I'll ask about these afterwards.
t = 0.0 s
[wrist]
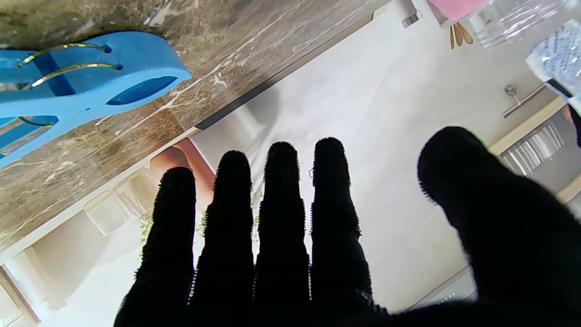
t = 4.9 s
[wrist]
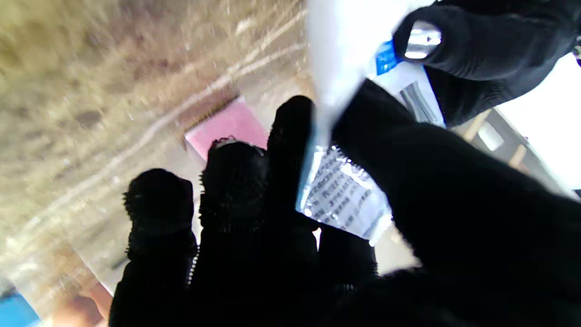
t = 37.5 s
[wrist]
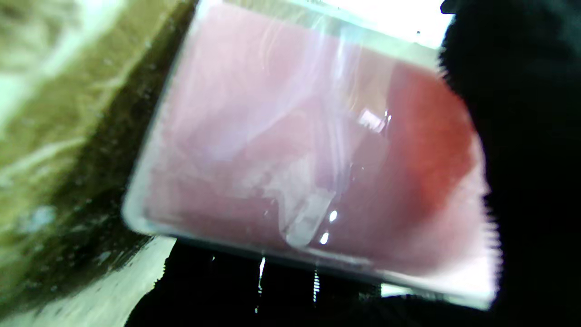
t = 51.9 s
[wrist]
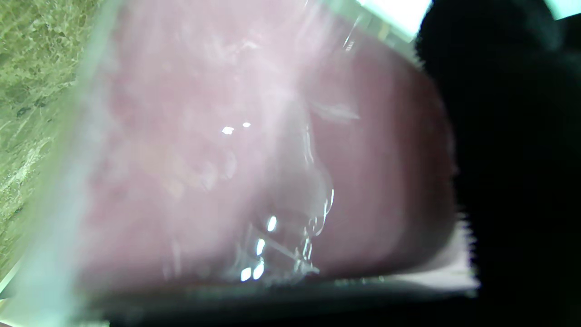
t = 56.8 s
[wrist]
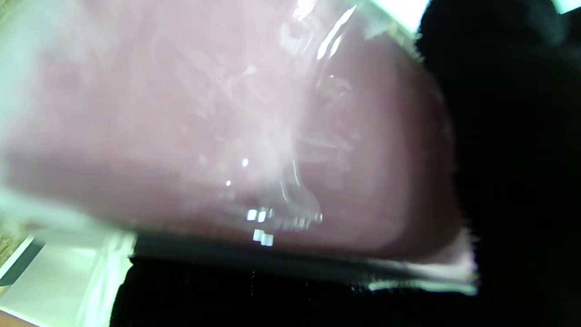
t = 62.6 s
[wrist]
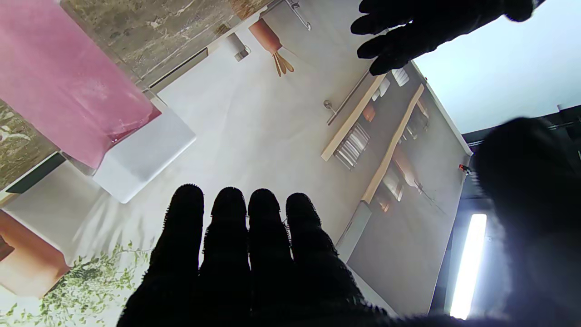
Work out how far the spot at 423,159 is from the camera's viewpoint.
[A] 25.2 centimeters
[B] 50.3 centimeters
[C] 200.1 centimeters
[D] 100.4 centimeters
[D]
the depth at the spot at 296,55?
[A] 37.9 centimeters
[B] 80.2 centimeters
[B]
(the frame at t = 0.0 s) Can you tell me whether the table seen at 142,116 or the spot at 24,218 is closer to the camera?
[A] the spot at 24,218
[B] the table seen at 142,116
[B]
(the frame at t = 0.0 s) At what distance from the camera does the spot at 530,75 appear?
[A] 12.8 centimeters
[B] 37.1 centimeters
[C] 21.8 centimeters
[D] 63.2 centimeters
[D]
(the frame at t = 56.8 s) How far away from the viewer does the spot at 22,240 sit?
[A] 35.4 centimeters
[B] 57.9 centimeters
[A]
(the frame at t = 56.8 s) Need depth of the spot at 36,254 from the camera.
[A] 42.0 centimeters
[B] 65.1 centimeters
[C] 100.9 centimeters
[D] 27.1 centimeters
[A]
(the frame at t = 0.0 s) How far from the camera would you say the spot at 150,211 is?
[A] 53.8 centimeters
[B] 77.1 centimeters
[A]
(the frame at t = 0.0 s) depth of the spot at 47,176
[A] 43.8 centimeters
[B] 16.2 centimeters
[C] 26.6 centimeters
[C]
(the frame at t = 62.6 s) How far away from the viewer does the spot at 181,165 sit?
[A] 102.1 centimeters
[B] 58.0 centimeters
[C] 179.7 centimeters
[B]
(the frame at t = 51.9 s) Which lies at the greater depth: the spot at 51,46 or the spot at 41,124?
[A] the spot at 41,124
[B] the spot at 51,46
[A]
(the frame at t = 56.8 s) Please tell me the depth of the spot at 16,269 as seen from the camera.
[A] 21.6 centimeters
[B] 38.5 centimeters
[B]
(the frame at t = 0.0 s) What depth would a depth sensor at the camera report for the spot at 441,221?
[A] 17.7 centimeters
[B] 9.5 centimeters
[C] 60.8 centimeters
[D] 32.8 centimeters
[C]
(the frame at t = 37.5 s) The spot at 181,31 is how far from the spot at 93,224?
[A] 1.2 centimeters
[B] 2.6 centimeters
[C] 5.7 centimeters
[C]
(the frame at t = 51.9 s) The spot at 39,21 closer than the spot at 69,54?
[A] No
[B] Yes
[B]
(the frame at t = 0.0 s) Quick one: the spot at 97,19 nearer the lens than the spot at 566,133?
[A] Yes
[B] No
[A]
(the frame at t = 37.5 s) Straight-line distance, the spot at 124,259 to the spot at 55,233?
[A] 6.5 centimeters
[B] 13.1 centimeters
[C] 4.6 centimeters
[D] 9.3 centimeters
[C]
